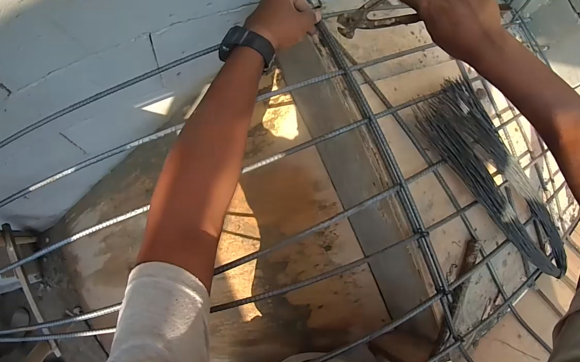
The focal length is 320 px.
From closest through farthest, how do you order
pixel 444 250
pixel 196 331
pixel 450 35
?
pixel 196 331 → pixel 450 35 → pixel 444 250

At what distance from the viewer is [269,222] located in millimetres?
676

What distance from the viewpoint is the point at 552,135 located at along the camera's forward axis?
0.728 ft

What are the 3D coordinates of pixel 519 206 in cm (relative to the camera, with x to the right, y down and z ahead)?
(45.5, 6.0, 50.6)

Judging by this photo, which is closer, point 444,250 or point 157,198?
point 157,198

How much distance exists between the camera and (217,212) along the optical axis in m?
0.330

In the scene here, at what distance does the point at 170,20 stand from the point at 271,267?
0.539 meters

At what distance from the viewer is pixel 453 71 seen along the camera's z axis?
1.721ft

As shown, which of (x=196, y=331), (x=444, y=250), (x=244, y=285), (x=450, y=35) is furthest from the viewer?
(x=244, y=285)

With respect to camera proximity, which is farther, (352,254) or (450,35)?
(352,254)

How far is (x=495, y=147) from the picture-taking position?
1.505ft

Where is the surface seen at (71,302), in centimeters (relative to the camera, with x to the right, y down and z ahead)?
(-100.5, 57.9, 112.2)

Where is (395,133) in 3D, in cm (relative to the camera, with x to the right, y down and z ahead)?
(16.4, -7.3, 46.7)

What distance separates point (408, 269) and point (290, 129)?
1.173 feet

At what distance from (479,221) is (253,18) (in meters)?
0.497

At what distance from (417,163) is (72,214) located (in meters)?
1.248

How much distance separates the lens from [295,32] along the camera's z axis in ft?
1.198

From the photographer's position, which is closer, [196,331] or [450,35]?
[196,331]

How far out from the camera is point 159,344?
0.215 metres

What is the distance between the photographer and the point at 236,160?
1.128 ft

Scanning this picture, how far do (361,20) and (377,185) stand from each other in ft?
0.809

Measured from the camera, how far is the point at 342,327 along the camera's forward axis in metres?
0.639

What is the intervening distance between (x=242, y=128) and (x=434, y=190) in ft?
1.024
